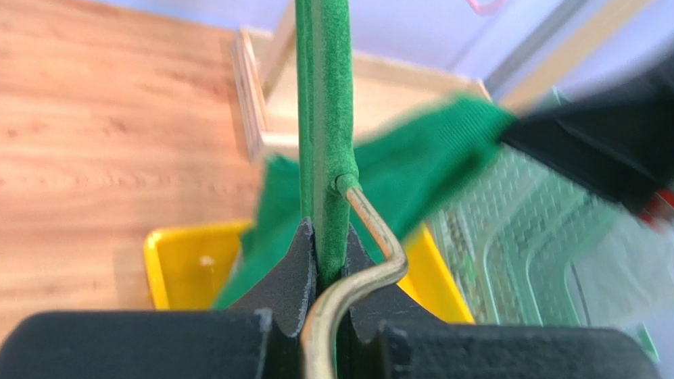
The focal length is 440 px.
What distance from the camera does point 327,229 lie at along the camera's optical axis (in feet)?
0.334

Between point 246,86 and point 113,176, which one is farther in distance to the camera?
point 246,86

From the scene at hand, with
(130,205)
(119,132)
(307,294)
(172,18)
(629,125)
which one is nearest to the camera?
(307,294)

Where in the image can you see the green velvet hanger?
[324,83]

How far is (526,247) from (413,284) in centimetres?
17.7

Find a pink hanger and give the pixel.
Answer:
(487, 9)

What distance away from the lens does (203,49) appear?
0.702m

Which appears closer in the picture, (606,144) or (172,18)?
(606,144)

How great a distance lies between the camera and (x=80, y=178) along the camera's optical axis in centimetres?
49.6

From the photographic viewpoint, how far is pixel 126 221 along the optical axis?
1.621ft

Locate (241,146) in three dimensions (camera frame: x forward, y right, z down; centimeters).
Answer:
(63.0, -13.8, -6.2)

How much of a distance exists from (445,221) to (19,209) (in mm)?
568

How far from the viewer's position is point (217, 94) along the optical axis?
26.17 inches

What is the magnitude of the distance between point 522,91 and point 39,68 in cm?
82.0

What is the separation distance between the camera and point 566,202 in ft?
1.975

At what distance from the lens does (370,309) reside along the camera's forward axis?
0.081 meters

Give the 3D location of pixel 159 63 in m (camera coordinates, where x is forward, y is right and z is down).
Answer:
(0.642, -0.264, -0.187)

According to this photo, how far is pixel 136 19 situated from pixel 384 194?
599 millimetres

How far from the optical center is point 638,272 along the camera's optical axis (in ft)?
1.851

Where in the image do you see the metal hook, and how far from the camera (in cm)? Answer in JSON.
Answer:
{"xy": [370, 275], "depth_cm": 9.4}
